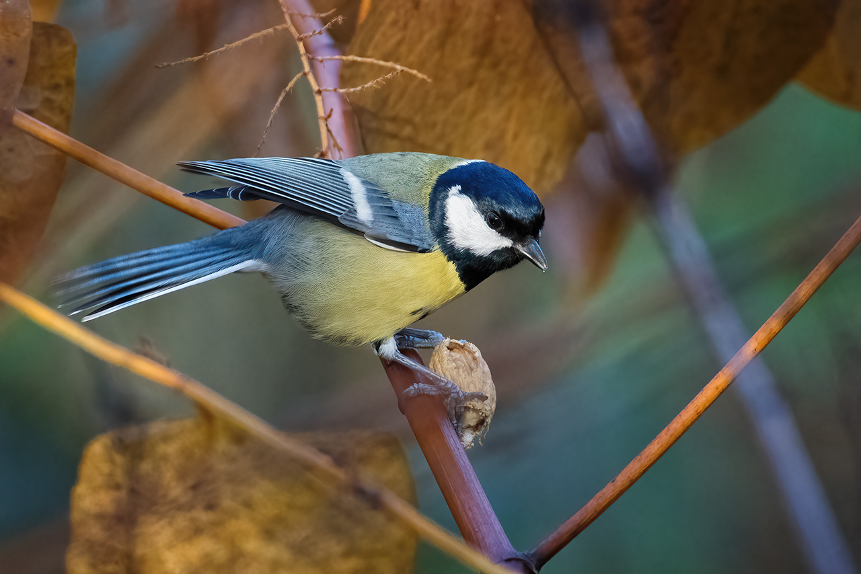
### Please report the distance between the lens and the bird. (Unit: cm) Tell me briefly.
Relative to the camera, the bird sits at a depth of 18.7 centimeters.

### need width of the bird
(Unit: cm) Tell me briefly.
The bird has a width of 4.8 centimeters.

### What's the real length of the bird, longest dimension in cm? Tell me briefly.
The length of the bird is about 12.6 centimeters.

